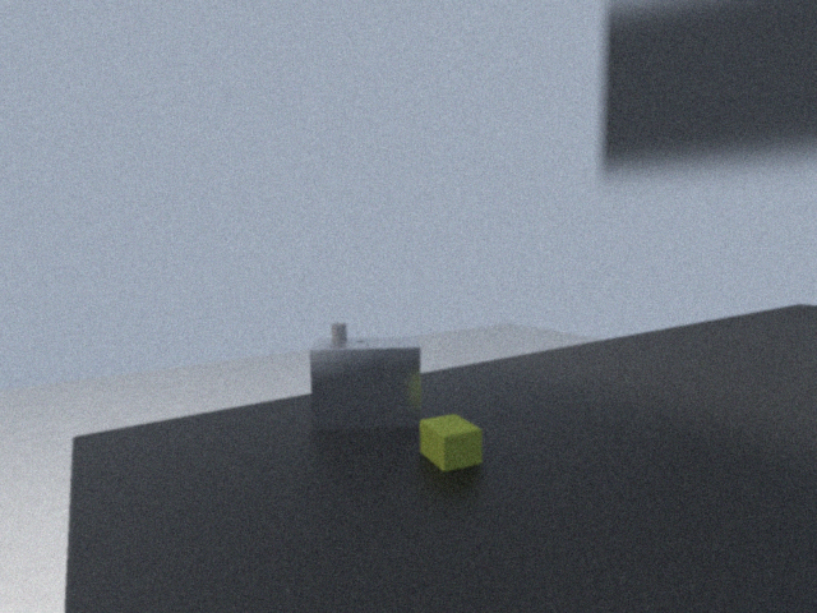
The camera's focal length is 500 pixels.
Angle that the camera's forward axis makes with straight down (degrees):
83
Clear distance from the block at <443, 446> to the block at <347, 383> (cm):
5
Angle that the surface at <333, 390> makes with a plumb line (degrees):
0
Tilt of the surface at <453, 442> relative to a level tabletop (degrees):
89
